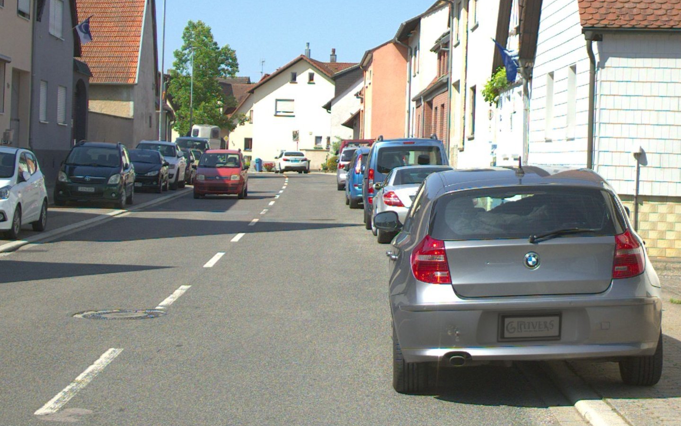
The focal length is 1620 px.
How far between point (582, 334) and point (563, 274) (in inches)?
14.8

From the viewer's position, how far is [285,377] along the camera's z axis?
1150 centimetres

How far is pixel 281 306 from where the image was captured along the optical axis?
16.1 metres

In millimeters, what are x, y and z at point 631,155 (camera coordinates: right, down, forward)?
(4141, -804, 22975)

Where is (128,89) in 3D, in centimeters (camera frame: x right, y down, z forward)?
(-1036, -602, 7954)

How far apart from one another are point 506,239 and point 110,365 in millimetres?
3522

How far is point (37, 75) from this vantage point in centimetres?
4989

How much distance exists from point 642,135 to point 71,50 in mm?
34493

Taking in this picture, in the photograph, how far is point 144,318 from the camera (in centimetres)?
1517

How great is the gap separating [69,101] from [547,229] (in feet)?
151

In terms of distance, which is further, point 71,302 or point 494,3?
point 494,3

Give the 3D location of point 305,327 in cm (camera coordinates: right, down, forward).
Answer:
(-31, 100, 1433)

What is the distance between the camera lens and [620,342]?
379 inches

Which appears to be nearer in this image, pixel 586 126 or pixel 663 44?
pixel 663 44

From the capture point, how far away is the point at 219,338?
44.3 feet

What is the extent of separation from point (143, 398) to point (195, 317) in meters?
4.53

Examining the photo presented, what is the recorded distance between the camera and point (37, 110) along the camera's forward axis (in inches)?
1966

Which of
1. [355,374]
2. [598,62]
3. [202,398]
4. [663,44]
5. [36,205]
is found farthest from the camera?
[36,205]

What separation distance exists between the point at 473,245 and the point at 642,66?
541 inches

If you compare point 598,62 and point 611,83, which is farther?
point 598,62

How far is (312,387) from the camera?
35.7 feet

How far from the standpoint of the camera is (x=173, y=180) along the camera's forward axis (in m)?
52.1

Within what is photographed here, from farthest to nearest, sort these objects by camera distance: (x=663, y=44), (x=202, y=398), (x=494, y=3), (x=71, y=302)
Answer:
(x=494, y=3) → (x=663, y=44) → (x=71, y=302) → (x=202, y=398)
